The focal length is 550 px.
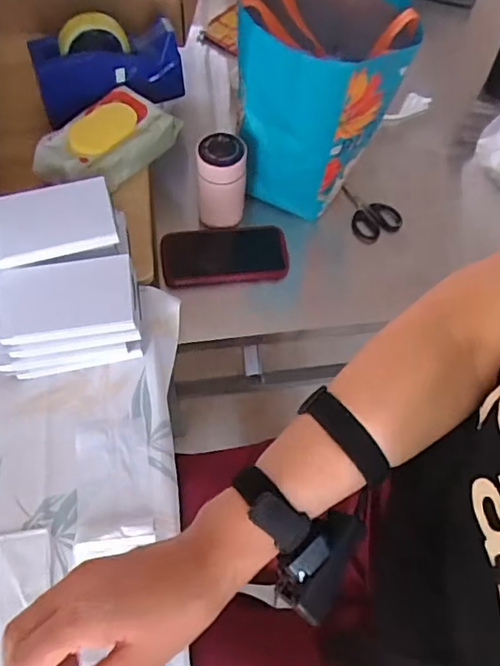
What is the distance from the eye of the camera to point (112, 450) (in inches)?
22.80

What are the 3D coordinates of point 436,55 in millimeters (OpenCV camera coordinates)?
(361, -540, 1084)

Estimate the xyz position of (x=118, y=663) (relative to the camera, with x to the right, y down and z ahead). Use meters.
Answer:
(-0.075, 0.190, 0.312)

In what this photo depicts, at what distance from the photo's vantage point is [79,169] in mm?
692

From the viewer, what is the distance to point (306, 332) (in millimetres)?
725

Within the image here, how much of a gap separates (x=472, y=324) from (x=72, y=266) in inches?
16.21

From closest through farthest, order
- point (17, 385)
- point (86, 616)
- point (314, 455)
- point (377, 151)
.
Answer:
point (86, 616) → point (314, 455) → point (17, 385) → point (377, 151)

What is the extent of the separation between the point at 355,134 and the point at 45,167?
406 mm

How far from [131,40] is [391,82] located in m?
0.367

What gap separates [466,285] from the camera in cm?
37.3

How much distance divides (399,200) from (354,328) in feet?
0.713

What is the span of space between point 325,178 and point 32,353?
441 mm

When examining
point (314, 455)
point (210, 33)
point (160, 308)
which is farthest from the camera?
point (210, 33)

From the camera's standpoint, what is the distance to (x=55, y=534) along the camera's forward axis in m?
0.533

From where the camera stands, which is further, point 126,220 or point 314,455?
point 126,220

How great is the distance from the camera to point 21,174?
29.84 inches

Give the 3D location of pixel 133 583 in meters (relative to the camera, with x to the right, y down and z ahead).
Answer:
(-0.066, 0.142, 0.308)

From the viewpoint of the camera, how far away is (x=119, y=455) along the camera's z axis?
577mm

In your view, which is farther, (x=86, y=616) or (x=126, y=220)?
(x=126, y=220)

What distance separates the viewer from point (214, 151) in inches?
27.34

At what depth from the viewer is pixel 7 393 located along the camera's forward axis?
0.605 meters

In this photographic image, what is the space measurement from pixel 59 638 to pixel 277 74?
59.2cm

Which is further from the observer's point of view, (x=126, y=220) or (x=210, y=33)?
(x=210, y=33)
